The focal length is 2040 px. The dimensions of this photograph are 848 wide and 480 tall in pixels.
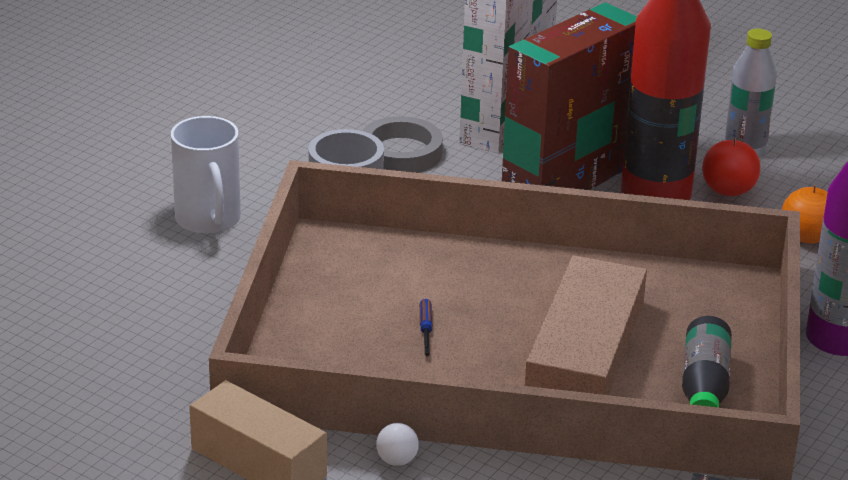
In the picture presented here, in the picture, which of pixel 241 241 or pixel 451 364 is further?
pixel 241 241

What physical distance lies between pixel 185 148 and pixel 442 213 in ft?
1.02

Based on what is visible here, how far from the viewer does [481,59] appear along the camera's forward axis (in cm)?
252.5

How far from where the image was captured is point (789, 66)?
9.187 feet

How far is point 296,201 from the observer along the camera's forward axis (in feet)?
7.93

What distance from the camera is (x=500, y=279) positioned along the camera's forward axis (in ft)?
7.70

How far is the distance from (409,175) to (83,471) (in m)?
0.57

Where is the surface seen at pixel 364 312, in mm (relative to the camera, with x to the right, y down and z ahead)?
(-67, 81, 2284)

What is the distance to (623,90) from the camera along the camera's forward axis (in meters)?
2.48

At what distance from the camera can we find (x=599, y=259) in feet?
7.83

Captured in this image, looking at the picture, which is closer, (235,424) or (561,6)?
(235,424)

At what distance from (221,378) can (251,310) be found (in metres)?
0.14

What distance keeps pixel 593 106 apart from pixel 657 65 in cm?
10.7

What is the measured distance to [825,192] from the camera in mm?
2412

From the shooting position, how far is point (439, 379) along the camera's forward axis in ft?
6.78

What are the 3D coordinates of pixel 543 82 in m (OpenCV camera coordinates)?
(0.139, -0.183, 2.367)

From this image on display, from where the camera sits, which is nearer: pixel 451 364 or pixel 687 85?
pixel 451 364

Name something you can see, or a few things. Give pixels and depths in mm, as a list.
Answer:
- ball [397,444]: 2040 mm
- box [569,101]: 2408 mm
